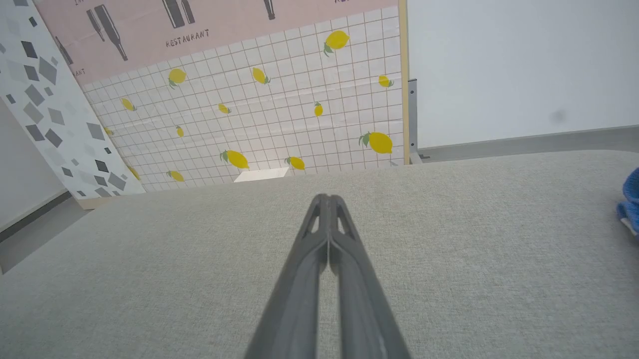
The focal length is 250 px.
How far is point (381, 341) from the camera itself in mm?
52

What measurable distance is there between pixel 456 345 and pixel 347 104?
0.782 metres

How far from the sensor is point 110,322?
0.240 metres

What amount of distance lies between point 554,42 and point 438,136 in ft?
1.573

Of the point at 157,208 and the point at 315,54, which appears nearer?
the point at 157,208

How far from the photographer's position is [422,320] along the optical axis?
18.5cm

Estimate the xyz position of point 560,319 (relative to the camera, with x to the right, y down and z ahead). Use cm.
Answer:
(16.9, 9.9, 16.3)

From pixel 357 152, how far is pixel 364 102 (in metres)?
0.187

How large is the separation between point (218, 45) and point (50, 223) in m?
1.568

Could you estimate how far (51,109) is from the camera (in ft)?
3.523

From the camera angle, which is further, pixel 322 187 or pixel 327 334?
pixel 322 187

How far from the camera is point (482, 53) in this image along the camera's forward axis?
2.796ft

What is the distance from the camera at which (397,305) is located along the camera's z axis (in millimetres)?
198

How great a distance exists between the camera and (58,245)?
423 mm

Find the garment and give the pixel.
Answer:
[630, 201]

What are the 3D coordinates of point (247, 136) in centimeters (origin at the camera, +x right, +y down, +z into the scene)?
(-28.5, -16.9, 98.6)

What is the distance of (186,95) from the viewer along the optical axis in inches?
36.84

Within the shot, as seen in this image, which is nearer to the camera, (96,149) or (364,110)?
(364,110)
